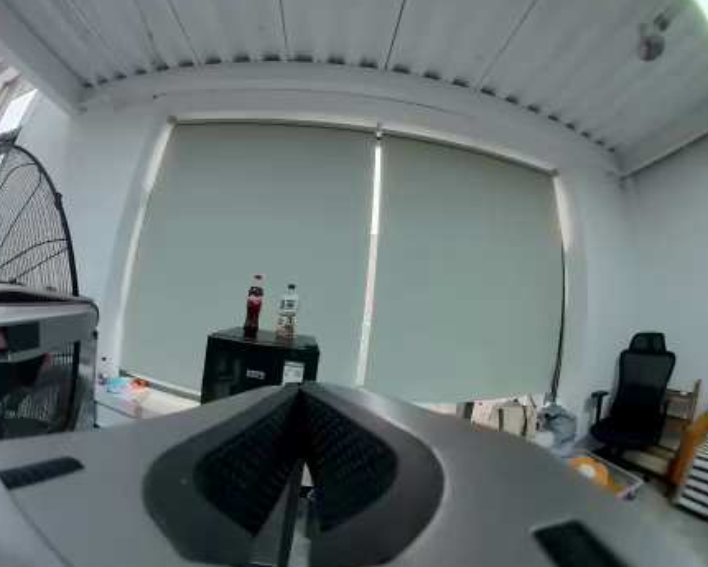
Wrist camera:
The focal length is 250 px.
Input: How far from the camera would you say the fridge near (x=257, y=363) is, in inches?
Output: 31.5
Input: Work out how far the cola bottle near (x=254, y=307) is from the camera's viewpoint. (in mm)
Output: 995
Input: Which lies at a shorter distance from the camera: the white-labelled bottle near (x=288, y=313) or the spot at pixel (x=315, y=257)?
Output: white-labelled bottle near (x=288, y=313)
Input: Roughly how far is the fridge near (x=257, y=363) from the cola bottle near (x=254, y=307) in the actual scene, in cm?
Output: 27.9
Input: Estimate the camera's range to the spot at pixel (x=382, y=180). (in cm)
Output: 177.8
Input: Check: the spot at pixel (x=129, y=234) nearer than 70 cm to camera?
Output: No.
